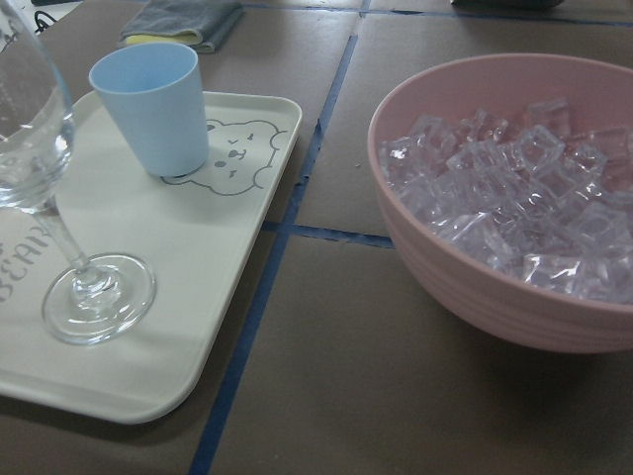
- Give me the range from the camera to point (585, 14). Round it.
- 56 centimeters
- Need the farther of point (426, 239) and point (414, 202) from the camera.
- point (414, 202)
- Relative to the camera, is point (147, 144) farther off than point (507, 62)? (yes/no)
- yes
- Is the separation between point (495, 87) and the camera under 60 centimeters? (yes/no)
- yes
